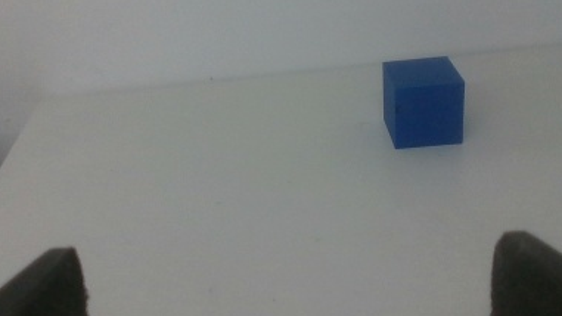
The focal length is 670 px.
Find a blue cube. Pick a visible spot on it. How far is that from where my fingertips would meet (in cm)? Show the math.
Where the fingertips would meet: pixel (300, 282), depth ≈ 11.9 cm
Blue cube: pixel (425, 90), depth ≈ 47.3 cm
Forward = object depth - fingertip depth = 47.3 - 11.9 = 35.4 cm
Right of the fingertips ≈ 10.0 cm
Down from the fingertips ≈ -5.0 cm
Straight-line distance = √(forward² + right² + down²) = √(35.4² + 10.0² + (-5.0)²) = 37.1 cm
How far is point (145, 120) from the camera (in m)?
0.58
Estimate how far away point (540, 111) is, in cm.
52.6
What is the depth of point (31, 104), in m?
0.64
